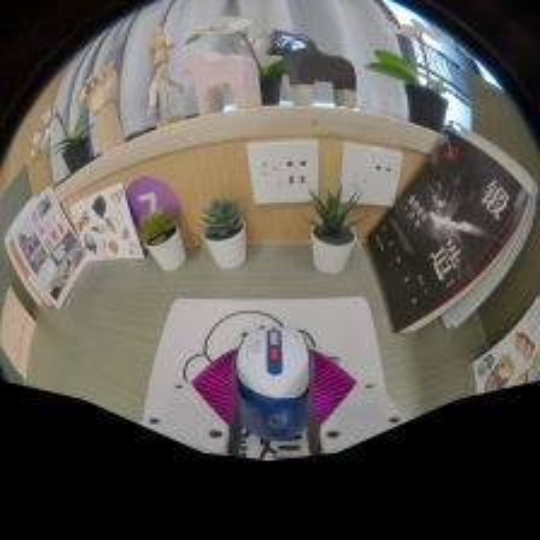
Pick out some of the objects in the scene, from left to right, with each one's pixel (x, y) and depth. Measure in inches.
1. sticker sheet: [104, 225], 12.2 in
2. purple round sticker: [145, 194], 11.0 in
3. potted succulent: [160, 230], 10.7 in
4. white mat: [196, 331], 9.3 in
5. potted succulent: [222, 230], 10.5 in
6. white power outlet: [280, 172], 9.9 in
7. potted succulent: [333, 237], 10.4 in
8. white power outlet: [374, 172], 9.3 in

